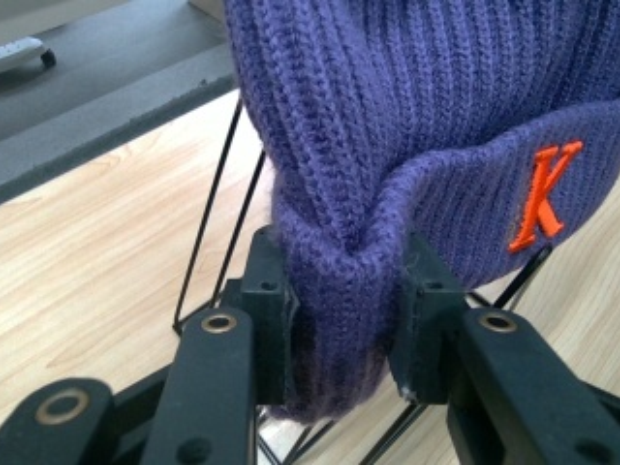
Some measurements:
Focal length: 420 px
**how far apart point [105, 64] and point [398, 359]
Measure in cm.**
181.3cm

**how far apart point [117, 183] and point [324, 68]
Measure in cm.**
37.5cm

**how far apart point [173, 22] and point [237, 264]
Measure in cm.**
179.4cm

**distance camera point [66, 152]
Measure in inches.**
50.1in

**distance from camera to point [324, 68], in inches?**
2.8in

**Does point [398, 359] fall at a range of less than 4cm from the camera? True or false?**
false

